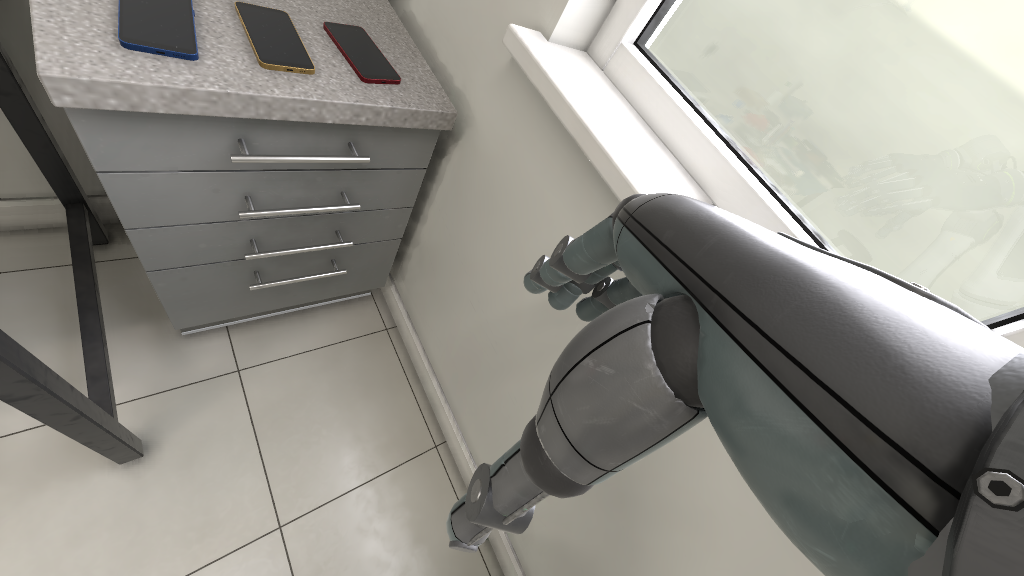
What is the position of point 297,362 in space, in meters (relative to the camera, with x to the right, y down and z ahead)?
(-0.620, 0.215, 1.078)

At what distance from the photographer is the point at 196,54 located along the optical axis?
47.2 cm

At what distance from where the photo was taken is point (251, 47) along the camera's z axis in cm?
53.3

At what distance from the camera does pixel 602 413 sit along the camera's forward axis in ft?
0.295

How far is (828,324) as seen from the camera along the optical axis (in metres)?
0.059

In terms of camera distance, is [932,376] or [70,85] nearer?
[932,376]

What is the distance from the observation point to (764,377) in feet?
0.200

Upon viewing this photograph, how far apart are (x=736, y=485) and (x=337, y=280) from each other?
0.964 metres

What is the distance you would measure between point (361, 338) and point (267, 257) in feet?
1.501

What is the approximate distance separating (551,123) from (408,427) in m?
0.937

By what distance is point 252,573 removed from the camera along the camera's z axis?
81.6 cm

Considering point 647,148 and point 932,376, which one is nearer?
point 932,376

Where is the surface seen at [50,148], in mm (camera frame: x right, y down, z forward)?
(-965, -292, 780)

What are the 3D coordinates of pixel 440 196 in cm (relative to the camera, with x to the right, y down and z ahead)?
(-17.2, -22.1, 89.9)

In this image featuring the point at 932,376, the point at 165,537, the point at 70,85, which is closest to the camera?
the point at 932,376

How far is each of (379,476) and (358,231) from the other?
663 mm

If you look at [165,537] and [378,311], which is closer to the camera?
[165,537]

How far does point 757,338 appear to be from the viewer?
65 millimetres

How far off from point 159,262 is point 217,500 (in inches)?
22.04

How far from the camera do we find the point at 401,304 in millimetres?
1216

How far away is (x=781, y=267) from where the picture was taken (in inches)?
2.81

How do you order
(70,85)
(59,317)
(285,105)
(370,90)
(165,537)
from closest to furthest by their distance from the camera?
(70,85)
(285,105)
(370,90)
(165,537)
(59,317)

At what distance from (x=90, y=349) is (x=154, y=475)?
12.03 inches
